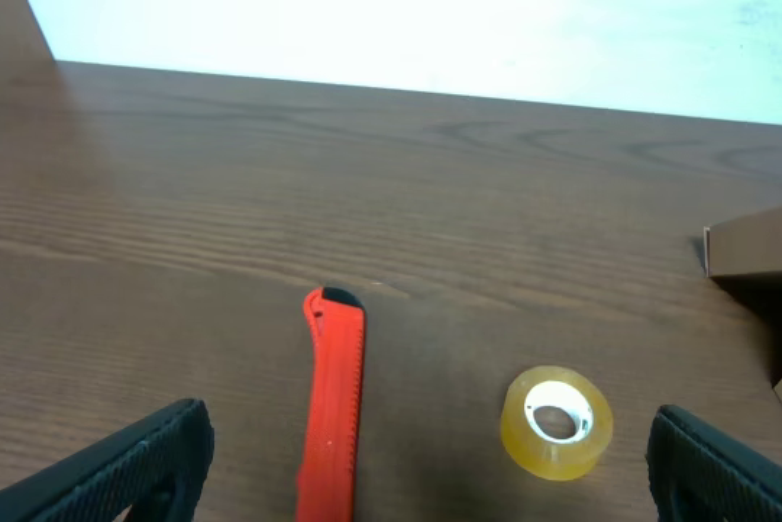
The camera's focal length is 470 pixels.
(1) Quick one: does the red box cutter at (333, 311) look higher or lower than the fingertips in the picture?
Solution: Higher.
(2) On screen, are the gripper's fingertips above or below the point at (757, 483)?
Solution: Above.
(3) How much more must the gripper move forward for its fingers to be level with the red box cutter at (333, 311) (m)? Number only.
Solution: 0.170
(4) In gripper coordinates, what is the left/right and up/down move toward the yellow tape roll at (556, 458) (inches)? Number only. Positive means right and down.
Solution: [2.5, 4.3]
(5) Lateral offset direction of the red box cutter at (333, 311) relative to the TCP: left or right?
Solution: left
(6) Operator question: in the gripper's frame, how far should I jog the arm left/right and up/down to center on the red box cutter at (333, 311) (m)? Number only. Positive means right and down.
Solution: [-0.055, 0.079]
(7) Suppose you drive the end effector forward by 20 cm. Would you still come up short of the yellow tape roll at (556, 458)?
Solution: No.
